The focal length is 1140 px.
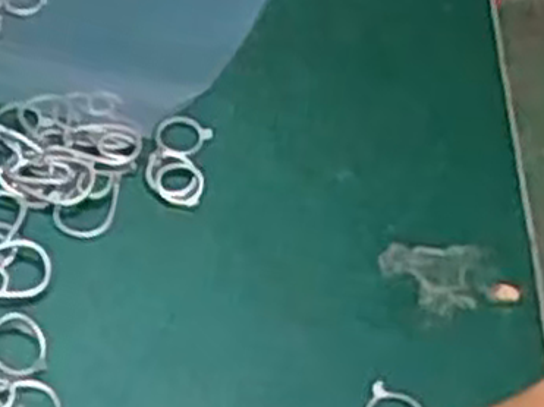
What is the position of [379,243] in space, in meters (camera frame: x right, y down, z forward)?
(0.037, 0.014, 0.427)

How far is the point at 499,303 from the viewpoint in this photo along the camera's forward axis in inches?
16.33

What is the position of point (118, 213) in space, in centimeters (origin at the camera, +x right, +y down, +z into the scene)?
(-5.8, 0.4, 42.7)

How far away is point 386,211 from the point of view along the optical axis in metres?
0.438

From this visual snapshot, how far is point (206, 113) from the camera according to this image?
0.464 m

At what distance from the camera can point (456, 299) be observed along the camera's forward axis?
1.355 feet

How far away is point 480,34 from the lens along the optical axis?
0.507 meters

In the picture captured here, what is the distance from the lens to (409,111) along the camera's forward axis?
47.6cm

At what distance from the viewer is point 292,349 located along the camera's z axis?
0.395 m

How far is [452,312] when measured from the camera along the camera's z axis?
410 millimetres

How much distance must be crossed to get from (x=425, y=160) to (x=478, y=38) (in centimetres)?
7.7

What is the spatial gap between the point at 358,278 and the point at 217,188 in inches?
2.50

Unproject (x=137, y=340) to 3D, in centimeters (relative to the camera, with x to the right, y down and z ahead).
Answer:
(-4.6, 4.7, 39.3)

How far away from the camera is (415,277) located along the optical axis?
417 mm
